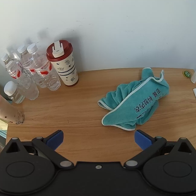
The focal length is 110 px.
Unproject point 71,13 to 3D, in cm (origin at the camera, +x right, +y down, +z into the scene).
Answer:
(-7.6, -23.5, 24.3)

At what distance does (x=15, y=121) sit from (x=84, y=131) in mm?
269

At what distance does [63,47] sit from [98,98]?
0.705 feet

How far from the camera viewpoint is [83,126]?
0.36 m

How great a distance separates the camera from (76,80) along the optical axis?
1.418 feet

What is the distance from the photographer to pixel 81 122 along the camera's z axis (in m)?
0.37

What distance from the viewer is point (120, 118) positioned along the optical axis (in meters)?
0.34

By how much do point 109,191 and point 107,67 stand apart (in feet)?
1.48

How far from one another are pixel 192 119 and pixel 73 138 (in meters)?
0.47

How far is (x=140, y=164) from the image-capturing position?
5.4cm

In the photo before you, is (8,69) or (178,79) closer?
(8,69)

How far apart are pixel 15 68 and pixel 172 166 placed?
1.571ft

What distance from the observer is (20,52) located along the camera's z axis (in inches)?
11.08

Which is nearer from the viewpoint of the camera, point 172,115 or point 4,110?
point 4,110

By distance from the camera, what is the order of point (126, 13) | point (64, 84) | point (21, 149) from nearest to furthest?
1. point (21, 149)
2. point (126, 13)
3. point (64, 84)

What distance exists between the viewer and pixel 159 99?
1.257 ft

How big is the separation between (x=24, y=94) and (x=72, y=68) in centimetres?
22.2

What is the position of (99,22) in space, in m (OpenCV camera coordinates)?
(0.003, -0.222, 0.278)

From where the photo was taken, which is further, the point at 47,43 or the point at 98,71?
the point at 98,71

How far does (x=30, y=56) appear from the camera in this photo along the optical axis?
0.976 ft

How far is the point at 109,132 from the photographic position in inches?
13.73

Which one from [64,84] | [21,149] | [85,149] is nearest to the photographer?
[21,149]

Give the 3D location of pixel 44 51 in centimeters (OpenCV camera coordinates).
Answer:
(-18.8, -16.4, 33.8)
